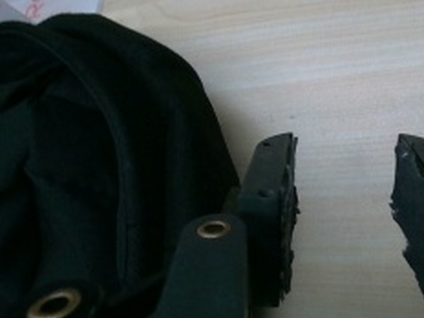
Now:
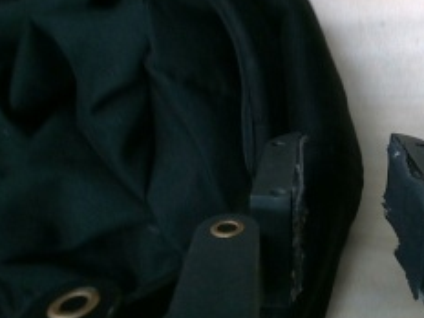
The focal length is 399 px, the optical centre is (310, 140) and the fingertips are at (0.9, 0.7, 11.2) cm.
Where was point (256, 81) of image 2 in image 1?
[134, 181]
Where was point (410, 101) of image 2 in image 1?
[317, 193]
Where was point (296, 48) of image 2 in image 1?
[177, 148]
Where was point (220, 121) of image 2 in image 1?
[101, 223]
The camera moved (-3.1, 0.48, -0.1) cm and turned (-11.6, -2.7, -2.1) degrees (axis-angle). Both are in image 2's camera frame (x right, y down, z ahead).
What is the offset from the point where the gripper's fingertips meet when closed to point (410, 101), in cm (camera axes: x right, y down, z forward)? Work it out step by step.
Same point in image 1: (317, 193)
Lens distortion: small
Without the rotation = (317, 193) rotated by (11.6, 2.7, 2.1) degrees = (335, 112)
Shift in x = 335 - 410 = -75 px
Pixels from centre = 335 - 310 = 25 px
Depth = (focal length * move right - pixels from centre * move ahead) / shift = (399 * (-3.1) - 25 * (-0.1)) / (-75) = (-1236.9 - (-2.5)) / (-75) = -1234.4 / (-75) = 16.5 cm
Right of the camera = (x - centre x) * depth / focal length = (410 - 310) * 16.5 / 399 = 4.1 cm
Down from the camera = (y - centre y) * depth / focal length = (101 - 140) * 16.5 / 399 = -1.6 cm
From the fingertips = (right, down, depth) - fingertips = (4.1, -1.6, 16.5) - (0.9, 0.7, 11.2) = (3.2, -2.3, 5.3) cm
Between the fingers? no
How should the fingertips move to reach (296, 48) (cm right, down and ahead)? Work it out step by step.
Same point in image 1: (177, 148)
Lens distortion: small
Without the rotation = (177, 148) rotated by (11.6, 2.7, 2.1) degrees = (197, 62)
Shift in x = 197 - 296 = -99 px
Pixels from centre = 197 - 310 = -113 px
Depth = (focal length * move right - pixels from centre * move ahead) / shift = (399 * (-3.1) - (-113) * (-0.1)) / (-99) = (-1236.9 - 11.3) / (-99) = -1248.2 / (-99) = 12.6 cm
Right of the camera = (x - centre x) * depth / focal length = (296 - 310) * 12.6 / 399 = -0.4 cm
Down from the camera = (y - centre y) * depth / focal length = (48 - 140) * 12.6 / 399 = -2.9 cm
From the fingertips = (right, down, depth) - fingertips = (-0.4, -2.9, 12.6) - (0.9, 0.7, 11.2) = (-1.3, -3.6, 1.4) cm
Between the fingers? no
